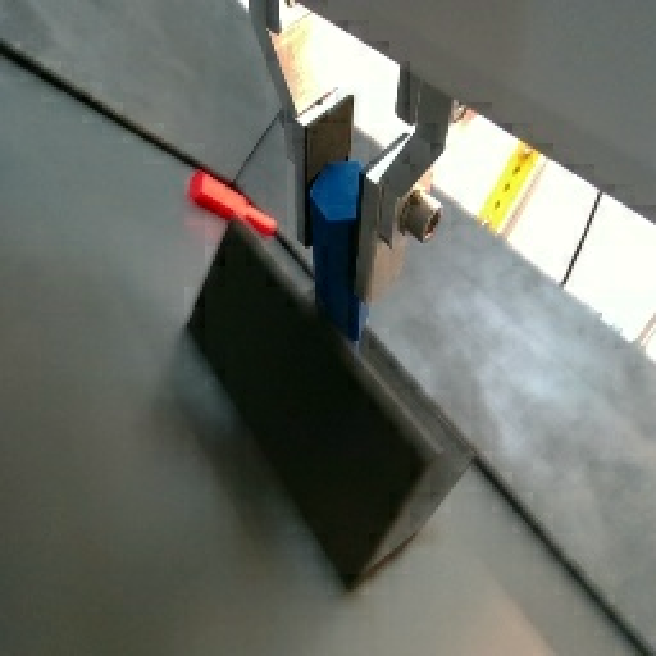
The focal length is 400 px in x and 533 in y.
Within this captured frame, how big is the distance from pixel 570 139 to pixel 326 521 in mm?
118

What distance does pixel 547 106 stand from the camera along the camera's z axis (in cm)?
6.1

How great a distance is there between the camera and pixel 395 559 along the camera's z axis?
6.64 inches

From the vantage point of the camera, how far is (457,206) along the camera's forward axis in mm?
490

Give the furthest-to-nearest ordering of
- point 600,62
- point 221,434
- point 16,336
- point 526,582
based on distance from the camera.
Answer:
point 526,582 → point 221,434 → point 16,336 → point 600,62

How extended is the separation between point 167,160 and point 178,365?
30.6 cm

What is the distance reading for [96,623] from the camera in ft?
0.275

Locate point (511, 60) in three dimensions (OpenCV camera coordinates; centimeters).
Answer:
(3.0, -3.2, 6.2)

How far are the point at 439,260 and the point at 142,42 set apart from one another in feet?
1.182

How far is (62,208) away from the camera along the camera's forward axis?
203 millimetres

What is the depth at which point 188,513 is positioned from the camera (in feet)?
0.390

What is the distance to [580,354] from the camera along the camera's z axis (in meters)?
0.382

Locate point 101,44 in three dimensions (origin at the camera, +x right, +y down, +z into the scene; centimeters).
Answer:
(-20.7, -20.3, 37.6)

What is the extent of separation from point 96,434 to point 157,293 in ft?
0.308

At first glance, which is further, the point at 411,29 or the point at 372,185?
the point at 372,185

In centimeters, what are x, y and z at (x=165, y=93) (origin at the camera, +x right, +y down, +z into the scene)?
(-16.9, -19.4, 43.4)

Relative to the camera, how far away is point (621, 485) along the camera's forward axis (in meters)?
0.320

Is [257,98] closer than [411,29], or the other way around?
[411,29]

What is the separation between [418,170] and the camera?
0.104 meters

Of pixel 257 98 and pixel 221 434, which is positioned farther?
pixel 257 98

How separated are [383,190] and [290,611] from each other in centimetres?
9.5

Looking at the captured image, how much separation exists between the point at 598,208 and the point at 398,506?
51.8cm

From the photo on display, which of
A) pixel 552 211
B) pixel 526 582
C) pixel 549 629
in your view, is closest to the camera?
pixel 549 629
